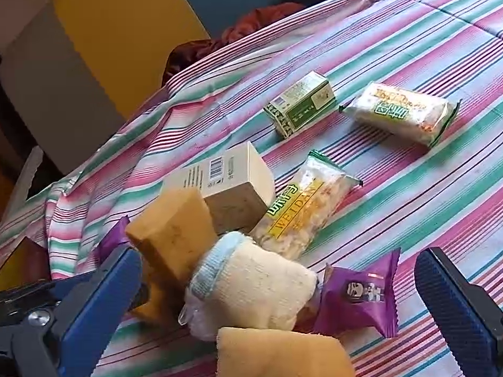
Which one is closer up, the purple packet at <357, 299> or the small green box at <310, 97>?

the purple packet

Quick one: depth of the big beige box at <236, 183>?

0.252 meters

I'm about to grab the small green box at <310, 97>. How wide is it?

0.043 meters

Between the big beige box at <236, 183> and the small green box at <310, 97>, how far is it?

0.127 meters

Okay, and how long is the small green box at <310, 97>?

0.070 meters

